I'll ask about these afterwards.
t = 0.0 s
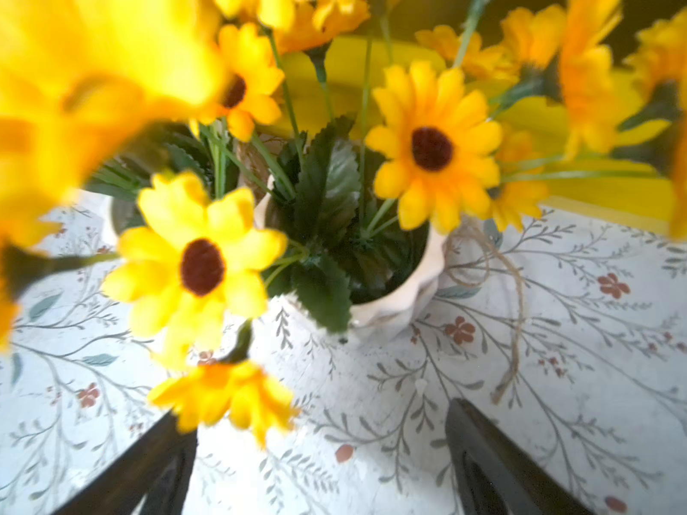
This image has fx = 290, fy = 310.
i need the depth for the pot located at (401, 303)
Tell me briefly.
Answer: Its depth is about 112 mm.
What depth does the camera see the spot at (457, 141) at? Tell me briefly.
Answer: 76 mm.
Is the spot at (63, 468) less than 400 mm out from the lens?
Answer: yep
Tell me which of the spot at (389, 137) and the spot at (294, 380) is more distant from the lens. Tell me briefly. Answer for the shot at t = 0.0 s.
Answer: The farther one is the spot at (294, 380).
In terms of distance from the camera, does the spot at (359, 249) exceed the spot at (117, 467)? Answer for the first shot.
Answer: yep
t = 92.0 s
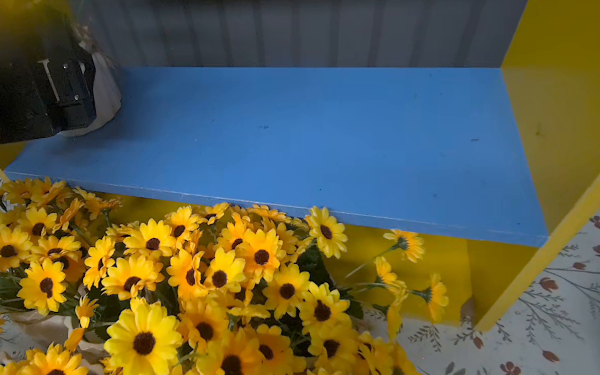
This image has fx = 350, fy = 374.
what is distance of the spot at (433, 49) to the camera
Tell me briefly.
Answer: It's roughly 556 mm from the lens.
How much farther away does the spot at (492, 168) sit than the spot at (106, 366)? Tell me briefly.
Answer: It's 110 mm farther away.
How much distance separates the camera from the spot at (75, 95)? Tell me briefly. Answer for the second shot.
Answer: About 255 mm.
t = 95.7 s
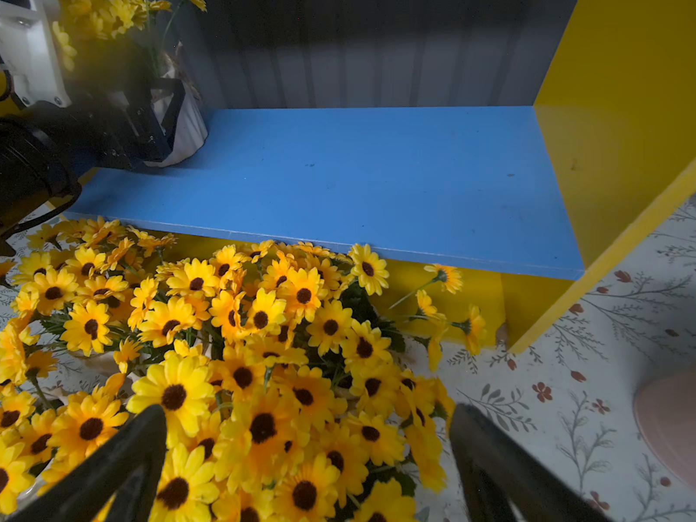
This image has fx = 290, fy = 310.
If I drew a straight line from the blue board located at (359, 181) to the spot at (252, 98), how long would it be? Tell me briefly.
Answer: That's roughly 378 mm.
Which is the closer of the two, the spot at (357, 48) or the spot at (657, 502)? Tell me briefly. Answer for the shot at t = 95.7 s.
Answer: That would be the spot at (657, 502).
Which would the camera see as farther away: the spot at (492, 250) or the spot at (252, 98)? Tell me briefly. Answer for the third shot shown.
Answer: The spot at (252, 98) is the more distant one.
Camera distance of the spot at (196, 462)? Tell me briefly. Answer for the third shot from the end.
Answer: The camera is 170 mm from the spot at (196, 462).
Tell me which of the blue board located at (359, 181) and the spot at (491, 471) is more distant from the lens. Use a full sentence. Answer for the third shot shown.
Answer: The blue board located at (359, 181) is the more distant one.
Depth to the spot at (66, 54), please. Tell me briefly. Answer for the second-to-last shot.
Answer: About 247 mm.
